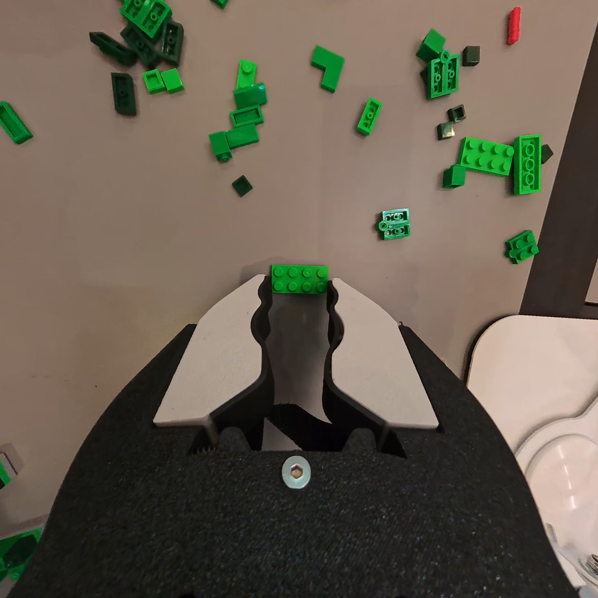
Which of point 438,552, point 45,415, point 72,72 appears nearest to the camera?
point 438,552

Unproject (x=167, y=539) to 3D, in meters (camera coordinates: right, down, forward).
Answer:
(-0.022, 0.039, 0.041)

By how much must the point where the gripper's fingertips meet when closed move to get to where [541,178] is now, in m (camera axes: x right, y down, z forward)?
(0.150, -0.064, 0.012)

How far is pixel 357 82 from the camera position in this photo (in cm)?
13.5

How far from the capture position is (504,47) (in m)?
0.141

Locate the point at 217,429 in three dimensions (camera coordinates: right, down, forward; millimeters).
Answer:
(-20, 32, 63)

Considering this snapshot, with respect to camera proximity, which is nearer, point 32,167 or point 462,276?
point 32,167

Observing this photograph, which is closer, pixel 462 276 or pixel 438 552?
pixel 438 552

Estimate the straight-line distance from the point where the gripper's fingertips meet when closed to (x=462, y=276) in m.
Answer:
0.106

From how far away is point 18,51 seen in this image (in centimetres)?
11.5

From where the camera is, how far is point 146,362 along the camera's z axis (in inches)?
5.70

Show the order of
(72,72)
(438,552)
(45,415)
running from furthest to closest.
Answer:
1. (45,415)
2. (72,72)
3. (438,552)

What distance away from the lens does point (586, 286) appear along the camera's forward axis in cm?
17.2

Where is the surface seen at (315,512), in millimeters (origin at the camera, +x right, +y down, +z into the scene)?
(3, 37, 44)

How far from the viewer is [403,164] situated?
0.474 ft

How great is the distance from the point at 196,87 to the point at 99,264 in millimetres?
104

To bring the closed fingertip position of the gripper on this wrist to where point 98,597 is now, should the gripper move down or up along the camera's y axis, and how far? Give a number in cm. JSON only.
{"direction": "down", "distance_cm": 5.3}

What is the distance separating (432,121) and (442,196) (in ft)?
0.135

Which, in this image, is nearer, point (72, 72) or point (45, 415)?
point (72, 72)

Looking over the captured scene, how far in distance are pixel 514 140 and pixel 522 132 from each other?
0.40 inches

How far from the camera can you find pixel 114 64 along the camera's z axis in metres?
0.121

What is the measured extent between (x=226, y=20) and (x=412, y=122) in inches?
4.24

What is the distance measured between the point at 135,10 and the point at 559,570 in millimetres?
226

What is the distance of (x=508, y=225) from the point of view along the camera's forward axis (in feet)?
0.519

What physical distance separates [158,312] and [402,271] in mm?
146

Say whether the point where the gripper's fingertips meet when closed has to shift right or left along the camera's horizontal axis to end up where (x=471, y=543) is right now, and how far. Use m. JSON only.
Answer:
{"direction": "right", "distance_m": 0.028}

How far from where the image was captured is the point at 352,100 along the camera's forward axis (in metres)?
0.136
